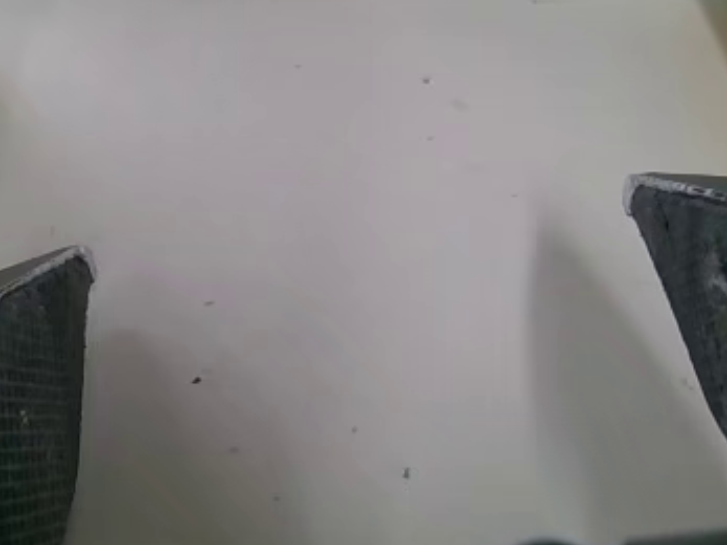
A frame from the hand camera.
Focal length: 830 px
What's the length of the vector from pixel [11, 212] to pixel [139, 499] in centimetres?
approx. 5.1 centimeters
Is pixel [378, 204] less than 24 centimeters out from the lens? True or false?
true
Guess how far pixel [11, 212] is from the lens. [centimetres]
approx. 12.2 centimeters
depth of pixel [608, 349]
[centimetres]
approx. 11.8 centimeters
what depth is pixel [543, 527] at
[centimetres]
approx. 10.3 centimeters
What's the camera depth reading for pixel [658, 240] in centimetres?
approx. 10.1 centimeters
